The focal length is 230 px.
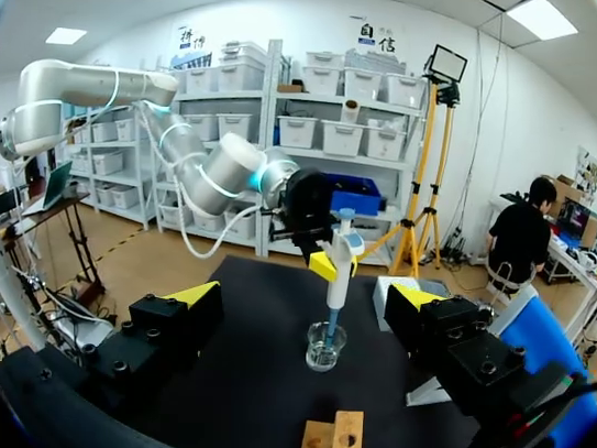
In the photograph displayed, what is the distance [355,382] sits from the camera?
344mm

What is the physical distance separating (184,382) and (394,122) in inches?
63.17

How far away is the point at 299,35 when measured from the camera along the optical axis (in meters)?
1.682

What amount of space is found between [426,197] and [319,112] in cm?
133.7

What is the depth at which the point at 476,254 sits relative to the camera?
6.811 feet

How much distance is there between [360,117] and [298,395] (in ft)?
6.266

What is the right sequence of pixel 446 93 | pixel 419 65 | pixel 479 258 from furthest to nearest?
pixel 479 258 → pixel 419 65 → pixel 446 93

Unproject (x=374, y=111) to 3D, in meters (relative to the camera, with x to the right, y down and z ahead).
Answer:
(0.645, -0.946, 1.732)

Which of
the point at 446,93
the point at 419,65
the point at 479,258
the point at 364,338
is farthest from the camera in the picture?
the point at 479,258

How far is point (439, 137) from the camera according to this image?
182.3cm

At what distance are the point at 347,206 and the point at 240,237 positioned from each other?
3.280 ft

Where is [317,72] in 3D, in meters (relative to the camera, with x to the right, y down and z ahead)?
(0.133, -1.121, 1.454)

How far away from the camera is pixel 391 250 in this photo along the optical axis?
207.3 centimetres

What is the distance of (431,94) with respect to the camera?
1198mm

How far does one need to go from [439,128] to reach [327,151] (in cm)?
123.0

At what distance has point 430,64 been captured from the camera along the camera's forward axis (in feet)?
3.385

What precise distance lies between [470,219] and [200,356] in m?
2.735

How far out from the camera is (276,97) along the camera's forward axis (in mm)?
1500

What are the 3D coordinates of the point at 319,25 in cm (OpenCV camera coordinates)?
(18.5, -187.5, 161.0)

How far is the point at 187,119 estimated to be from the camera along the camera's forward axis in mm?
1696

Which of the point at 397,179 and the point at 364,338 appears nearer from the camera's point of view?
the point at 364,338

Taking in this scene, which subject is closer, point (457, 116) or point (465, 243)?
point (457, 116)

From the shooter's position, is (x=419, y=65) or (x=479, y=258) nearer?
(x=419, y=65)
